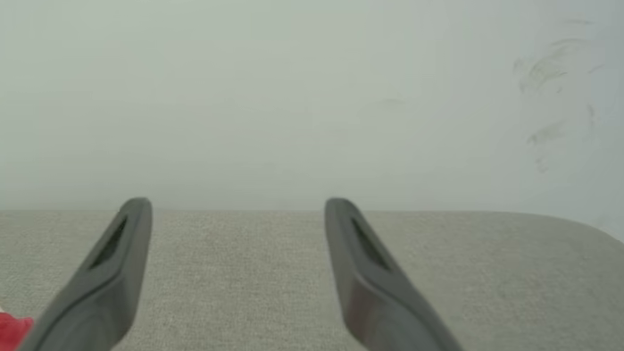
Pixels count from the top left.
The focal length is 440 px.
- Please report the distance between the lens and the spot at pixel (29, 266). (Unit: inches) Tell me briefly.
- It's about 13.6 in away.
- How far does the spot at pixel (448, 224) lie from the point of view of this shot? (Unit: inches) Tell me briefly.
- That's 18.3 in.
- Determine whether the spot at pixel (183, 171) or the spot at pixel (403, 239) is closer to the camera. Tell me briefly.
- The spot at pixel (403, 239) is in front.
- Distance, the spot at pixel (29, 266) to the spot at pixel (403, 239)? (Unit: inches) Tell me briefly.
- About 13.5 in apart.
